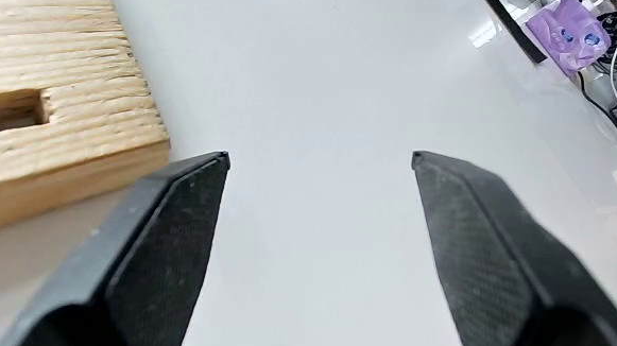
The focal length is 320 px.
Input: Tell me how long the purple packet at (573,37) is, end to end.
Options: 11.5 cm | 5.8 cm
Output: 11.5 cm
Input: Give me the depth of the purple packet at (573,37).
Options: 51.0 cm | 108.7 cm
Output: 51.0 cm
